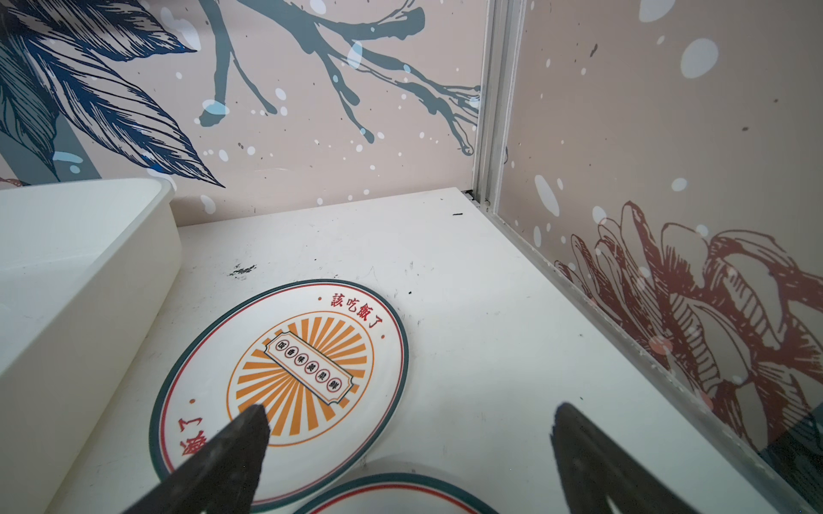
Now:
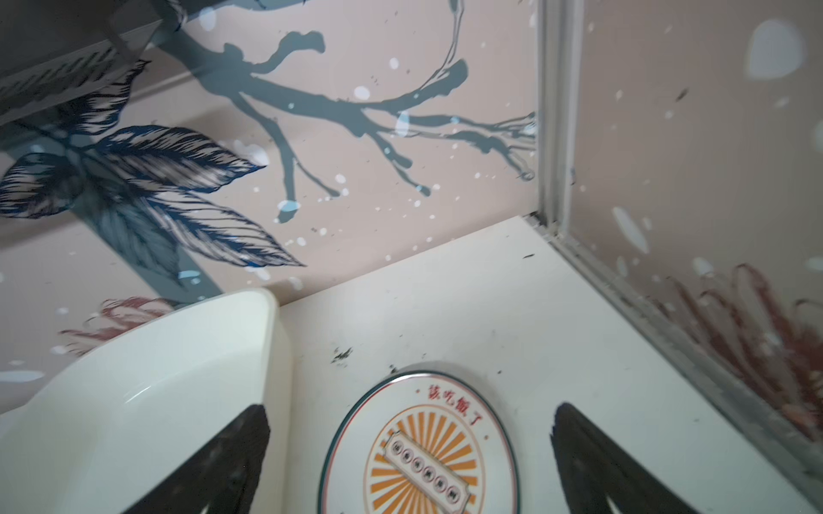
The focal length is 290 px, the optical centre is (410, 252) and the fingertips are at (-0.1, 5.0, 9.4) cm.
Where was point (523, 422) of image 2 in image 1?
[423, 331]
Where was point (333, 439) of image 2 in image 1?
[204, 331]
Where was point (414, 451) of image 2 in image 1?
[300, 348]
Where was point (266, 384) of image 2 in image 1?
[125, 246]
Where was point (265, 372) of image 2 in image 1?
[129, 237]
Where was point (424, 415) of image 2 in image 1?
[321, 319]
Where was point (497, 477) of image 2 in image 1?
[385, 370]
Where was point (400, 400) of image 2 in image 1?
[297, 305]
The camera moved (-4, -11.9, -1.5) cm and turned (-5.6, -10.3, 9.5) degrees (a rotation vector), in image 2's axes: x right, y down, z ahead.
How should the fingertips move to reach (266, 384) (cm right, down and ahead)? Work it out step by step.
Same point in image 1: (125, 246)
Lens distortion: small
With the camera's turn undone = (125, 246) rotated by (5.6, 10.3, -9.5) degrees = (213, 257)
Shift in y = 257 − 384 = -127 px
Pixels from centre = 257 − 252 = 5 px
Depth = (focal length × move down − pixels from centre × move ahead) / shift = (290 × (-11.9) − 5 × (-1.5)) / (-127) = (-3451 − (-7.5)) / (-127) = -3443.5 / (-127) = 27.1 cm
Right of the camera ≈ -13.5 cm
Down from the camera ≈ 11.5 cm
From the fingertips = (right, down, depth) − fingertips = (-13.5, 11.5, 27.1) − (-0.1, 5.0, 9.4) = (-13.4, 6.5, 17.7) cm
Between the fingers? no
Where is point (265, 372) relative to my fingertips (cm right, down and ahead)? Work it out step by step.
Same point in image 1: (129, 237)
Lens distortion: small
With the camera's turn undone = (129, 237) rotated by (5.6, 10.3, -9.5) degrees = (214, 249)
Shift in y = 249 − 372 = -123 px
Pixels from centre = 249 − 252 = -3 px
Depth = (focal length × move down − pixels from centre × move ahead) / shift = (290 × (-11.9) − (-3) × (-1.5)) / (-123) = (-3451 − 4.5) / (-123) = -3455.5 / (-123) = 28.1 cm
Right of the camera ≈ -14.1 cm
Down from the camera ≈ 10.9 cm
From the fingertips = (right, down, depth) − fingertips = (-14.1, 10.9, 28.1) − (-0.1, 5.0, 9.4) = (-14.0, 5.9, 18.7) cm
Between the fingers? no
